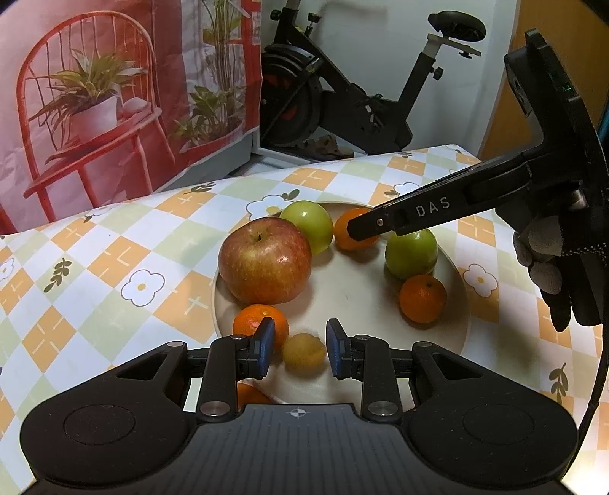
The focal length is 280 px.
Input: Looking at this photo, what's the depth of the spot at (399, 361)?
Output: 3.8 inches
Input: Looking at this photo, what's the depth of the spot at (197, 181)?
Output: 38.9 inches
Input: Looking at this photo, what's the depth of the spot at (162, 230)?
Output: 11.0 inches
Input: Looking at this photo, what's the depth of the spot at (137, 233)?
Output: 10.8 inches
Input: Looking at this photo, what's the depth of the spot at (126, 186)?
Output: 27.4 inches
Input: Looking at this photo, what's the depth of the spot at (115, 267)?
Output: 9.5 inches
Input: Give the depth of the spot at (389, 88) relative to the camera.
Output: 43.8 inches
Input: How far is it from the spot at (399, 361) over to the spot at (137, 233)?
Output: 11.2 inches
